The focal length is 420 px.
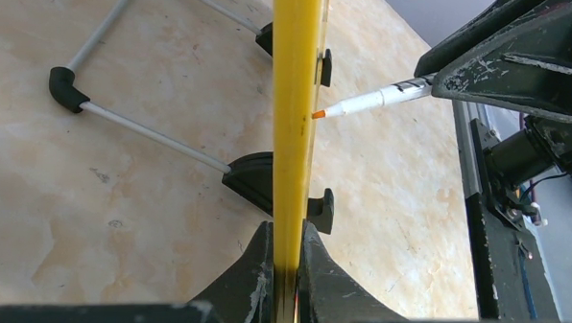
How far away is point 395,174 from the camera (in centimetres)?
39.2

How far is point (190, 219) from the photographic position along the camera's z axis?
21.8 centimetres

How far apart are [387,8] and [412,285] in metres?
0.513

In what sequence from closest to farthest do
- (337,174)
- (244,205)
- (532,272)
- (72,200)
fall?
(72,200)
(244,205)
(337,174)
(532,272)

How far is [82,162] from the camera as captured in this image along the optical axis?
0.196m

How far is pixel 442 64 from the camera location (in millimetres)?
202

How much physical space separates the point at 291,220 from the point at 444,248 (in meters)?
0.329

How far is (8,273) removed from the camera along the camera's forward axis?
15.3 cm

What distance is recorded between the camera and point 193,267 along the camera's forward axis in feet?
0.668

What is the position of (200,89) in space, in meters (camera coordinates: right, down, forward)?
(-0.057, -0.048, 0.280)

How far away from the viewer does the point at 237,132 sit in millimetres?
280

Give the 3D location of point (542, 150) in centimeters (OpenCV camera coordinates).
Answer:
(31.8, -1.3, 51.0)

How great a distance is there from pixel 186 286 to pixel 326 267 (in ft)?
0.393

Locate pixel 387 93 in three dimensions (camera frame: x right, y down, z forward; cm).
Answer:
(4.9, -3.3, 20.1)

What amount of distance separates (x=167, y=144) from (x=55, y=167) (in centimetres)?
6.2

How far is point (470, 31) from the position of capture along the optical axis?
200 millimetres

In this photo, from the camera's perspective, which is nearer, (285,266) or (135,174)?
(285,266)

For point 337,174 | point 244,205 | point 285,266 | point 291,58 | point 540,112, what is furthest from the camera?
point 337,174

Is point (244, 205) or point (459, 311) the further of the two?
point (459, 311)

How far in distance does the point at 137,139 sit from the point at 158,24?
0.105 m

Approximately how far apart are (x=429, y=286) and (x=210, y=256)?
7.89 inches

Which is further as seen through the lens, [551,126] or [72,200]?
[551,126]

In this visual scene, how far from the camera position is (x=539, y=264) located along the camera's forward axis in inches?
19.21
